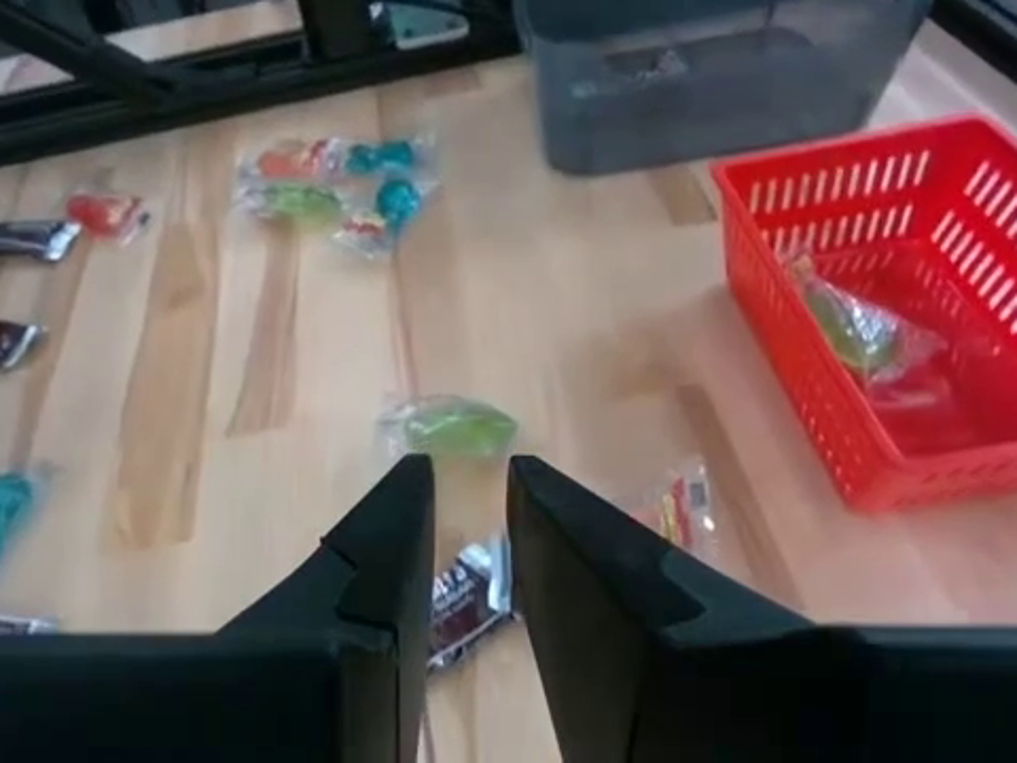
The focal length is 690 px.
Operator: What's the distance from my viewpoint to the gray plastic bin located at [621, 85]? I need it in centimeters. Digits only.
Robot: 34.2
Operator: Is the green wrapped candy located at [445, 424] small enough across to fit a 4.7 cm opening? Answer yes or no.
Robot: yes
